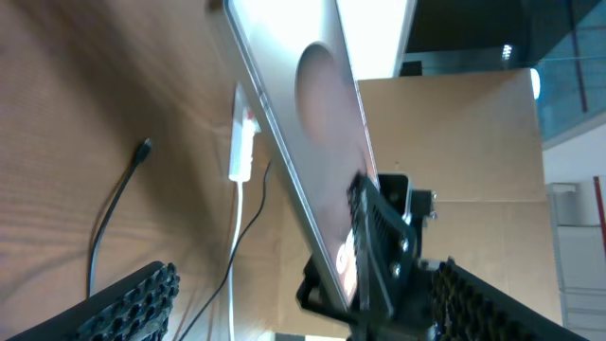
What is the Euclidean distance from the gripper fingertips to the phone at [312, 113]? Close to 7.3 cm.
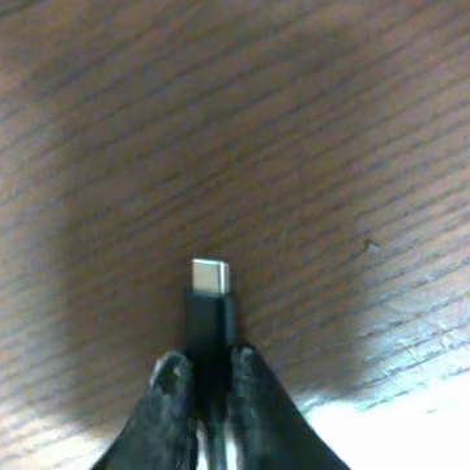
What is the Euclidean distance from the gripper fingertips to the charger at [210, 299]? Close to 2.0 cm.
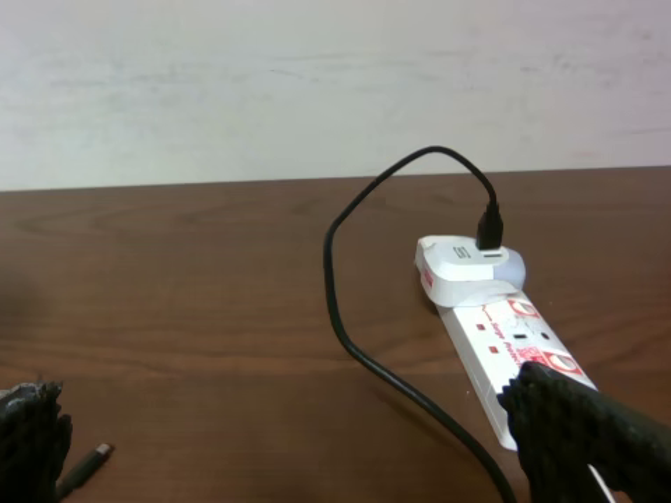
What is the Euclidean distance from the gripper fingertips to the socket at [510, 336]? Close to 25.4 cm.
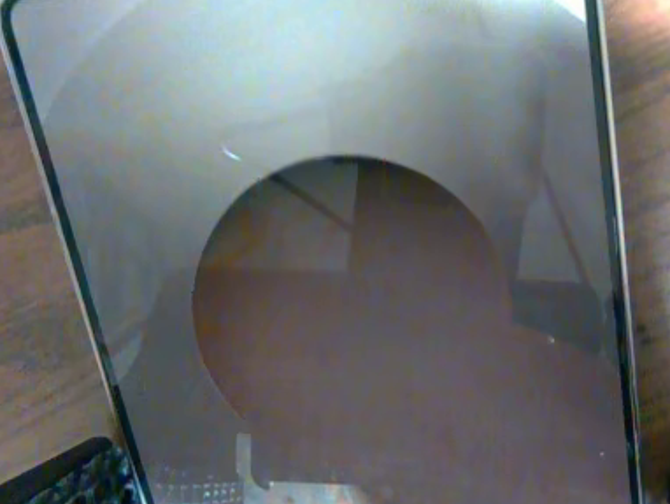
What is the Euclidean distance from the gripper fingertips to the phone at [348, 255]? Close to 3.8 cm.
